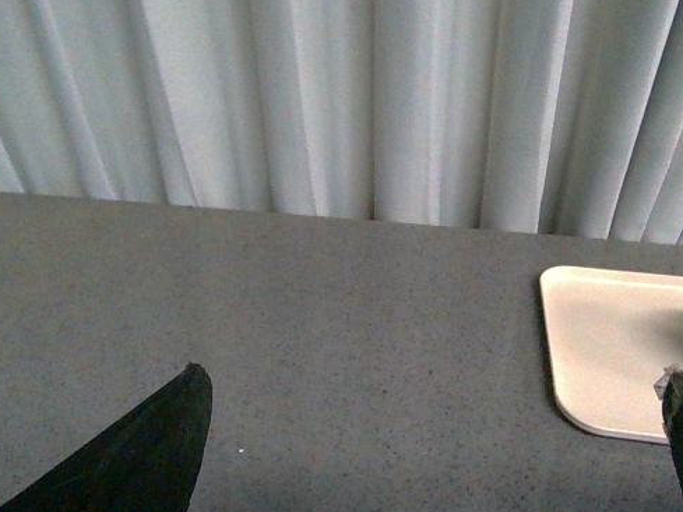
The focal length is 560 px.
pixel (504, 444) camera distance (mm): 385
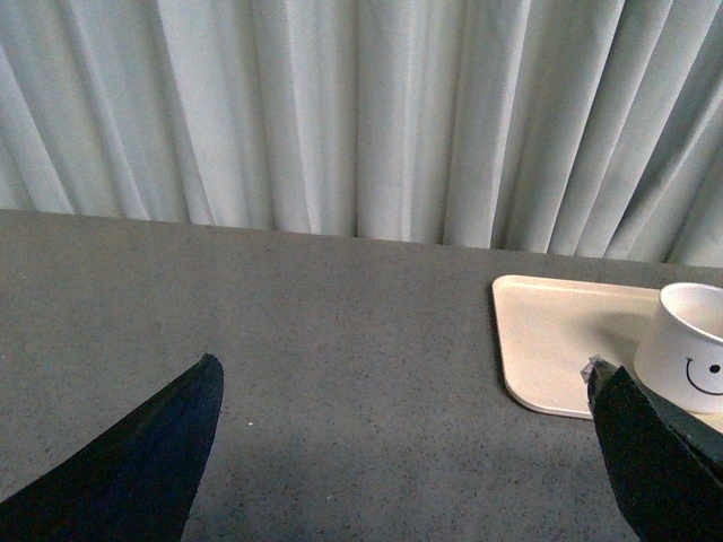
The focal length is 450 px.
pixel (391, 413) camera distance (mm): 399
